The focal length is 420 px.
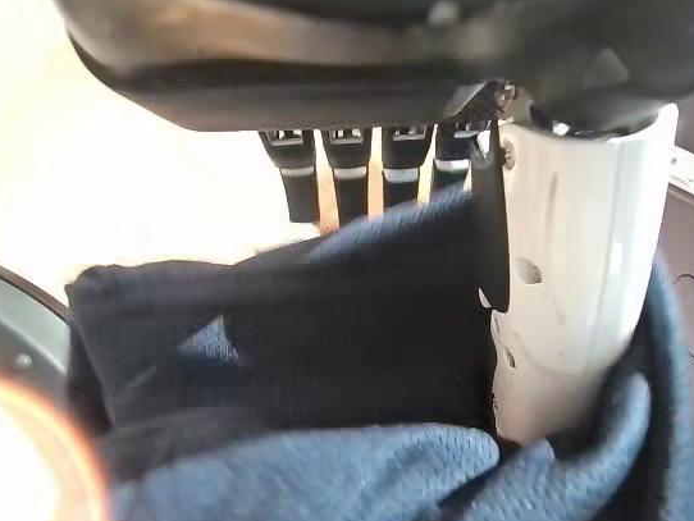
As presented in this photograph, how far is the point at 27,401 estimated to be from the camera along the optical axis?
0.259 meters

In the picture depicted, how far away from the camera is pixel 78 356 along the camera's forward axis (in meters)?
0.265

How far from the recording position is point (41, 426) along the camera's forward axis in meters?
0.261

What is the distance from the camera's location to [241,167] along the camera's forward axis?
38.4 cm
